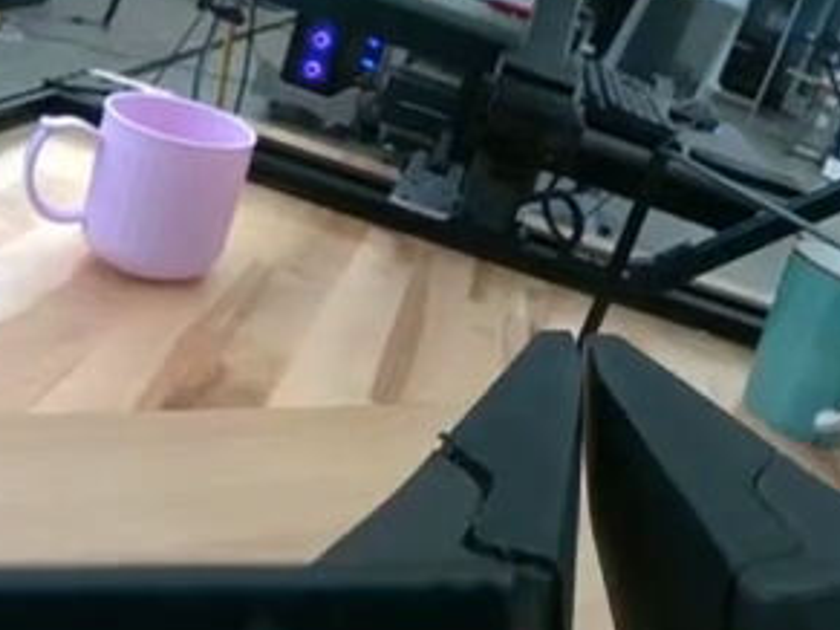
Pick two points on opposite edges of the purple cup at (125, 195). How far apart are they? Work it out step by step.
Physical span: about 11.0 cm
Opposite edges: (104, 261), (160, 91)
Span in pixels = sqrt((160 - 104)^2 + (261 - 91)^2) = 179 px
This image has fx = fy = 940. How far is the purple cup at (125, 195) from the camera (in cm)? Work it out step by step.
Depth = focal length * physical span / span in pixels = 940 * 11.0 / 179 = 57.8 cm
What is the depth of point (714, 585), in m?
0.06
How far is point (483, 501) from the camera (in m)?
0.07
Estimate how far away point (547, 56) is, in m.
0.74
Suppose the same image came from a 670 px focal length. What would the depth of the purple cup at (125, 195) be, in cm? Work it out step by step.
Depth = focal length * physical span / span in pixels = 670 * 11.0 / 179 = 41.2 cm
